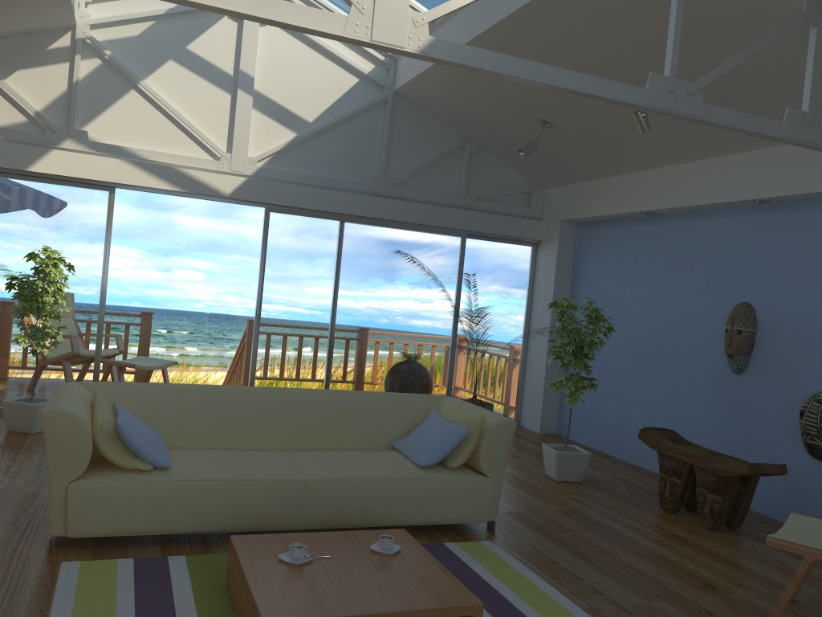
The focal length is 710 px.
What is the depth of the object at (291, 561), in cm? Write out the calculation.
Edge pixels: (278, 555), (314, 558)
Actual span ≈ 14.5 cm
Span in the image = sqrt((314 - 278)^2 + (558 - 555)^2) = 36 px
Distance = focal length * actual span / span in the image = 710 * 14.5 / 36 = 286.0 cm
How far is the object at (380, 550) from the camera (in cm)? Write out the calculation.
Edge pixels: (370, 546), (399, 550)
Actual span ≈ 12.7 cm
Span in the image = sqrt((399 - 370)^2 + (550 - 546)^2) = 29 px
Distance = focal length * actual span / span in the image = 710 * 12.7 / 29 = 310.9 cm
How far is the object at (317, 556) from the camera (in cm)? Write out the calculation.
Edge pixels: (304, 556), (330, 556)
Actual span ≈ 10.6 cm
Span in the image = 330 - 304 = 26 px
Distance = focal length * actual span / span in the image = 710 * 10.6 / 26 = 289.5 cm
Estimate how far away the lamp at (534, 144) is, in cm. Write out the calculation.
Edge pixels: (549, 122), (521, 157)
Actual span ≈ 38.2 cm
Span in the image = sqrt((549 - 521)^2 + (157 - 122)^2) = 45 px
Distance = focal length * actual span / span in the image = 710 * 38.2 / 45 = 602.7 cm
